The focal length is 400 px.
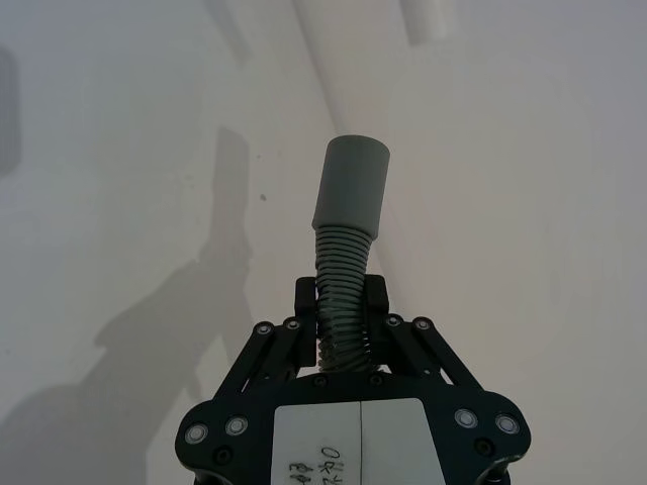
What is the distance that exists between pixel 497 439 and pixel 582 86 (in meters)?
0.337

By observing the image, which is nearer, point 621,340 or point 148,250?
point 148,250

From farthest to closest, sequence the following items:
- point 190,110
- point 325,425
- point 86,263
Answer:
point 190,110
point 86,263
point 325,425

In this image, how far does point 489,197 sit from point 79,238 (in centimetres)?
34.6

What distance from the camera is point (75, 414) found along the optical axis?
150 mm

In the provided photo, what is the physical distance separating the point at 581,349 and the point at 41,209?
0.435 m

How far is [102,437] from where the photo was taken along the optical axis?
0.514ft

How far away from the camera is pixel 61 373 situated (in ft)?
0.483

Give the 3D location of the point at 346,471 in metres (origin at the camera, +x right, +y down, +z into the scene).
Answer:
(0.005, 0.054, 0.092)

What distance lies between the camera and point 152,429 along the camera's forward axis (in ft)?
0.565

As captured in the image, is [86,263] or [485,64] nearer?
[86,263]

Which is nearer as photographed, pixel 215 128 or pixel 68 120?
pixel 68 120

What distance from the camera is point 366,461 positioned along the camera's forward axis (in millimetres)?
94

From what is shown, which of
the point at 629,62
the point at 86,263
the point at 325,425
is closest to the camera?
the point at 325,425

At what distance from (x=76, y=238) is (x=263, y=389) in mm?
102

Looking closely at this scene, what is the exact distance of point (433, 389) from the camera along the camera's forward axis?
0.114 meters

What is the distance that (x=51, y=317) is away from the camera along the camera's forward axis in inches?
5.75

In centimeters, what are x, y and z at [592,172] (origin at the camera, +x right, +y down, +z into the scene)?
(23.1, -6.1, 34.0)

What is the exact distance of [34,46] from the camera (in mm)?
156

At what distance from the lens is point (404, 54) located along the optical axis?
0.382 metres

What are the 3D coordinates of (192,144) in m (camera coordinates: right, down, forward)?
(-0.071, -0.052, 0.212)

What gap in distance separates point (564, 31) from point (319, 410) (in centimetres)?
36.9

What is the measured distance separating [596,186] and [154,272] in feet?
1.172
